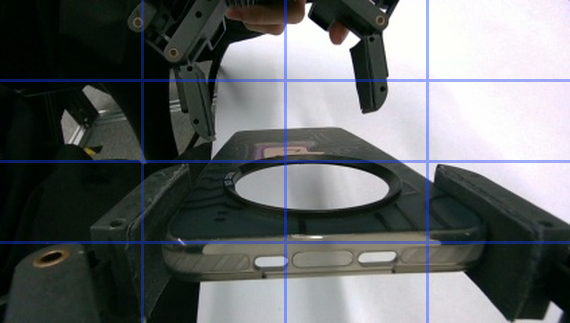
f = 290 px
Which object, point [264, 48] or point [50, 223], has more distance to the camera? Point [264, 48] is deeper.
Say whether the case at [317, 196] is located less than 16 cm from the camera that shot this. No.
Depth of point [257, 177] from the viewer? Depth: 25.9 cm.
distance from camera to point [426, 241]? That's 6.9 cm.
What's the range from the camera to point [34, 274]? Roughly 5.5 cm.
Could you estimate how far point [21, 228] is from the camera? Depth: 23.3 cm.
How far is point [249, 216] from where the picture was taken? It's about 7.6 cm away.
